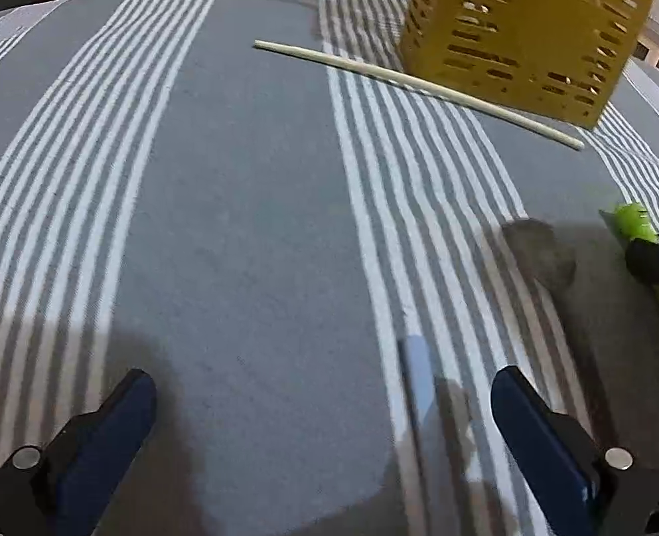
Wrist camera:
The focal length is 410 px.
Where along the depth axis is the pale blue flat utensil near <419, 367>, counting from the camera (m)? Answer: 0.134m.
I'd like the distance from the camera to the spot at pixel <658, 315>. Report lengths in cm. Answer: 15.7cm.
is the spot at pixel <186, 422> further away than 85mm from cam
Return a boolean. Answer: True
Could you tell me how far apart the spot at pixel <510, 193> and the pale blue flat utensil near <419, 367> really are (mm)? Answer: 111mm.
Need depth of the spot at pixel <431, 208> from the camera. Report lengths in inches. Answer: 7.0in.
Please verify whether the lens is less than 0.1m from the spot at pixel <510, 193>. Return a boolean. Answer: False
